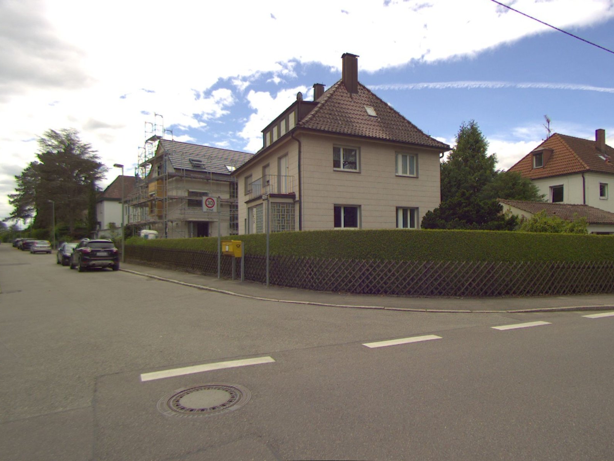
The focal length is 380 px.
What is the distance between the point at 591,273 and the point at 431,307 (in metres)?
6.16

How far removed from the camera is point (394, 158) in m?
20.2

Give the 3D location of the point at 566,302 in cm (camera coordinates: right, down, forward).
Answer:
(643, 170, 895)

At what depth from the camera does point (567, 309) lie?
27.9 ft

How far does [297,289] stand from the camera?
11.4 meters

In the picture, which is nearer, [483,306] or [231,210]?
[483,306]

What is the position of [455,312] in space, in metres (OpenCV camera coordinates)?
(3.33, 1.76, 8.25)

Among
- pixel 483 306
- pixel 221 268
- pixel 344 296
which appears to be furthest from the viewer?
pixel 221 268

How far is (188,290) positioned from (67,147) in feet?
195

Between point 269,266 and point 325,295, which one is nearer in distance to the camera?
point 325,295

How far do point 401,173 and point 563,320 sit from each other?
45.3 ft

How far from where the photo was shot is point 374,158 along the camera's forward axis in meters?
19.3

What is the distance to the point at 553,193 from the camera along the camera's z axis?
3231 centimetres

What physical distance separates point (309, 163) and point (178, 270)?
7.88 metres

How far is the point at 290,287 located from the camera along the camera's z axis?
11788mm

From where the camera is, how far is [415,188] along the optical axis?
20408 millimetres

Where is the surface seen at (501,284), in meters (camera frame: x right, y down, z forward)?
(5.61, 1.48, 10.53)

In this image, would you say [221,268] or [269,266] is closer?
[269,266]

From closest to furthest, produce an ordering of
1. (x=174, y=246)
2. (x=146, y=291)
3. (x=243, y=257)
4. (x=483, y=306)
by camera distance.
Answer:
(x=483, y=306) < (x=146, y=291) < (x=243, y=257) < (x=174, y=246)

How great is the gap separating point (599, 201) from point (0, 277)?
37.8 metres

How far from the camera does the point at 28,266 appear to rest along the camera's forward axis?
2321 cm

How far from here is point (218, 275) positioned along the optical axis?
15269 mm

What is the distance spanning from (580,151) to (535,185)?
15.8 feet
